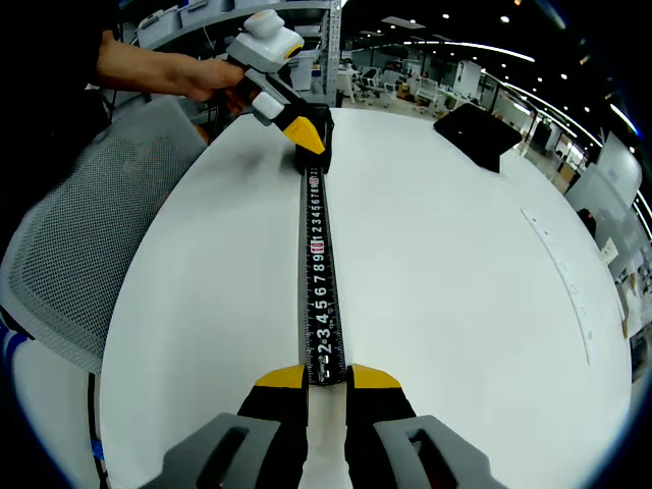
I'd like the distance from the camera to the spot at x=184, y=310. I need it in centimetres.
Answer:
14.4 centimetres
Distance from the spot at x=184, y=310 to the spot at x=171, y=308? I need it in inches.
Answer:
0.6 inches
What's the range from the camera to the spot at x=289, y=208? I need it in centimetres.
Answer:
21.9 centimetres
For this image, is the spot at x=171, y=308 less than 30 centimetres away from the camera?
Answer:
Yes
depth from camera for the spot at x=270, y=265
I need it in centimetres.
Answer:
17.5 centimetres
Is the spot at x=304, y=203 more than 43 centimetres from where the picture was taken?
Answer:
No
